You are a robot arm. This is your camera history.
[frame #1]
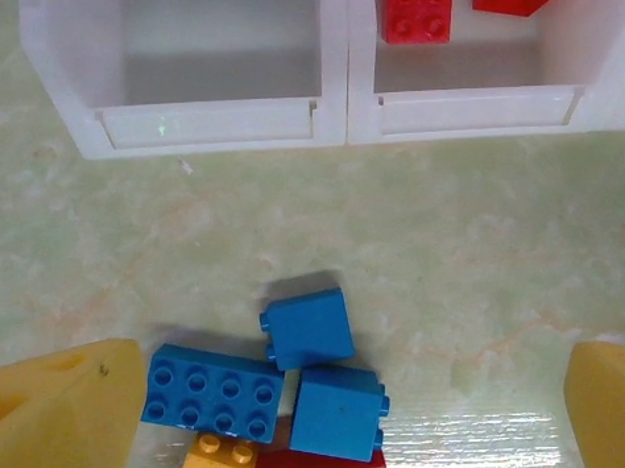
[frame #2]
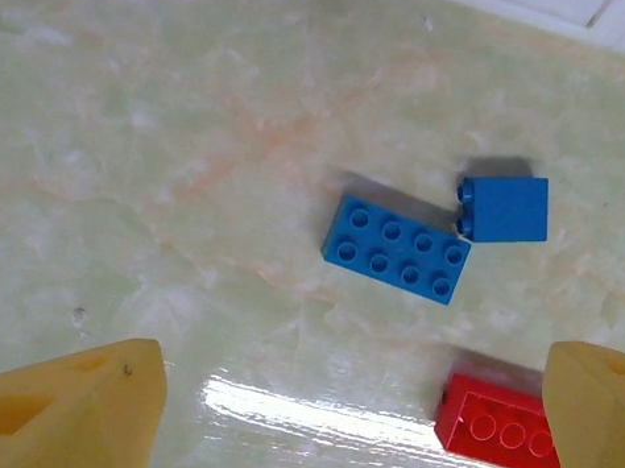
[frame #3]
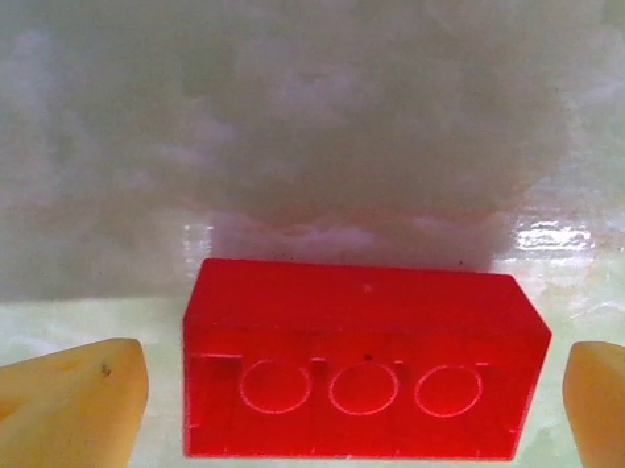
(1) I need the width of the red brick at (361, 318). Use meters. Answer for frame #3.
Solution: 0.036
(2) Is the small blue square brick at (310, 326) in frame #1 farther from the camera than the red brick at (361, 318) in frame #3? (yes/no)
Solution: Yes
